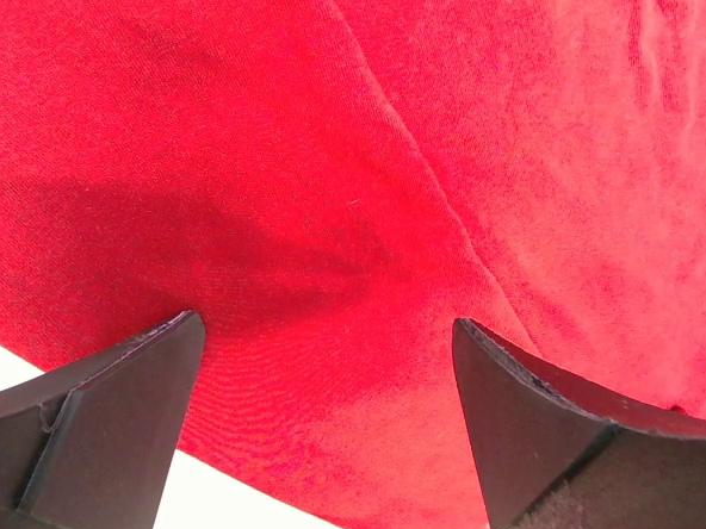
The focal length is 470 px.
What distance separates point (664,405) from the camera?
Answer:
29.0 cm
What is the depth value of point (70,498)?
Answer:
7.9 cm
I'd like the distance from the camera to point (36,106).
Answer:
11.0 cm
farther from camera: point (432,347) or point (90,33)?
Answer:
point (432,347)
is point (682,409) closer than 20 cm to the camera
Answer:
nope
